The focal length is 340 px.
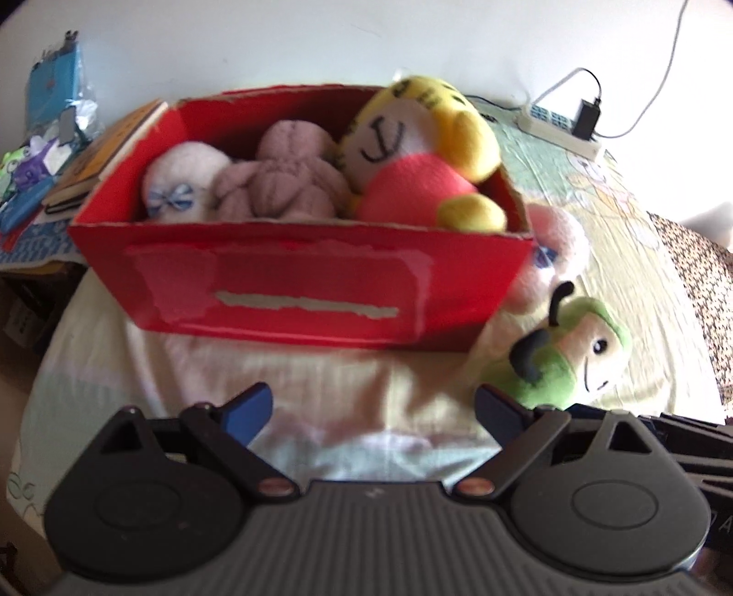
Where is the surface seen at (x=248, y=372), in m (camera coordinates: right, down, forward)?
(-0.101, 0.052, 0.250)

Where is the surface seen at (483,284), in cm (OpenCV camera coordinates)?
(6.3, -1.3, 19.8)

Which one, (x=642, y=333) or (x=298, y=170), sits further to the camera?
(x=642, y=333)

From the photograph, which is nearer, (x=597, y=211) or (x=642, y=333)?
(x=642, y=333)

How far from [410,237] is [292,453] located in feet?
0.54

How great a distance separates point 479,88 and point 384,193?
537mm

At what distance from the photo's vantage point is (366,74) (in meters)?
0.56

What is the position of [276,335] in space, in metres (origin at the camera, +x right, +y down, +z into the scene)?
(-0.078, 0.023, 0.255)

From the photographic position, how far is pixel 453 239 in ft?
0.55

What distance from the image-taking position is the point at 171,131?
0.26 m

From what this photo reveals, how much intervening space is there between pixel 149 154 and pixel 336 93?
18.3cm

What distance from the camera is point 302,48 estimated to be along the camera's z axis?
509 mm

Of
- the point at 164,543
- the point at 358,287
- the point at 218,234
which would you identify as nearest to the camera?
the point at 164,543

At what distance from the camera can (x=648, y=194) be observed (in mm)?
670

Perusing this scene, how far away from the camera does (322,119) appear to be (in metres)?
0.29

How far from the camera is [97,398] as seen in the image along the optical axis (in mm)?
216

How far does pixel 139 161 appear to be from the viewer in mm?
222

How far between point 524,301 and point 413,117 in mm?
172

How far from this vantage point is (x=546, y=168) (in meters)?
0.46

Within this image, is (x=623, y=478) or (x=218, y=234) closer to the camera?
(x=623, y=478)

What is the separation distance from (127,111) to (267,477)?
943 millimetres

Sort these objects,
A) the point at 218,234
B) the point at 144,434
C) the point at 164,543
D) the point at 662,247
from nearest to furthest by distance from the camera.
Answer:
the point at 164,543 < the point at 144,434 < the point at 218,234 < the point at 662,247

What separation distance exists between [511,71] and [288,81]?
0.45m
